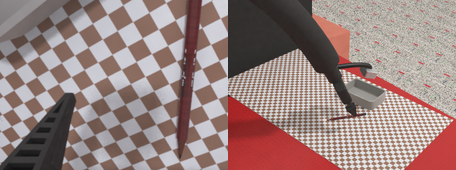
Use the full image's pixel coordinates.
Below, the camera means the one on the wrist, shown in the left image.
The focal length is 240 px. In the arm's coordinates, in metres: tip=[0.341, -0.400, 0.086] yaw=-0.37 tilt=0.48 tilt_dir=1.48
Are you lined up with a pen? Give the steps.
Pen: pixel (189, 54)
Spot straight below the gripper: (187, 65)
Offset right in the image ~ 0.001 m
Offset up in the image ~ 0.007 m
Image right, in the arm's axes = (cos(yaw), sin(yaw)) = (cos(-0.37), sin(-0.37)) = (0.932, -0.362)
Image up, in the arm's axes = (-sin(yaw), cos(yaw)) = (0.362, 0.932)
Move = offset right * image right + offset up * image up = 0.001 * (0.932, -0.362) + 0.007 * (0.362, 0.932) = (0.003, 0.006) m
Target = tip + move = (0.341, -0.400) + (0.003, 0.006) = (0.344, -0.394) m
Length of the move = sqrt(0.003**2 + 0.006**2) = 0.007 m
Lined up (within 0.02 m)? 0.007 < 0.02, so yes
